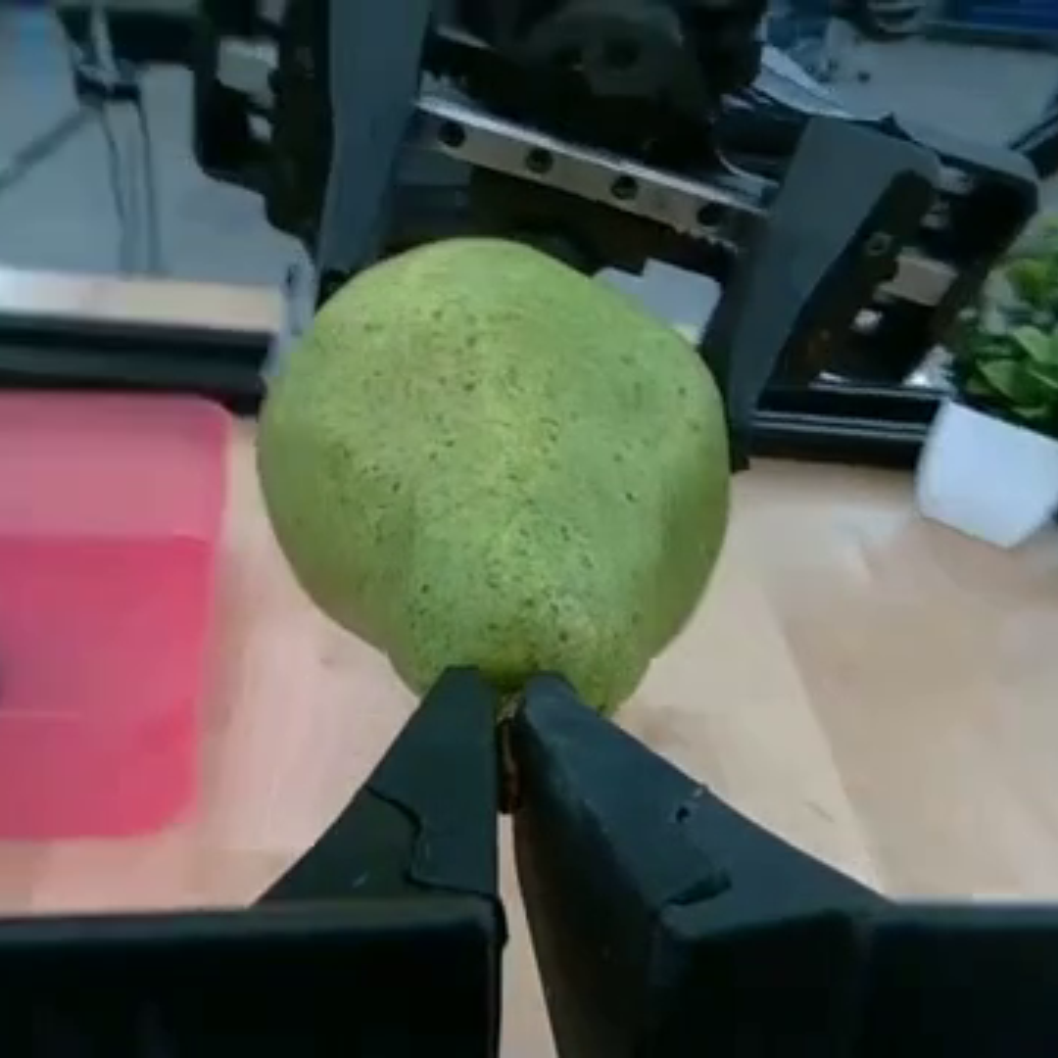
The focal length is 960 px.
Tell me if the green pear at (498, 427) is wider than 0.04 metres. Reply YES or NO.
YES
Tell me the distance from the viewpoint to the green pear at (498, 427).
0.126 metres
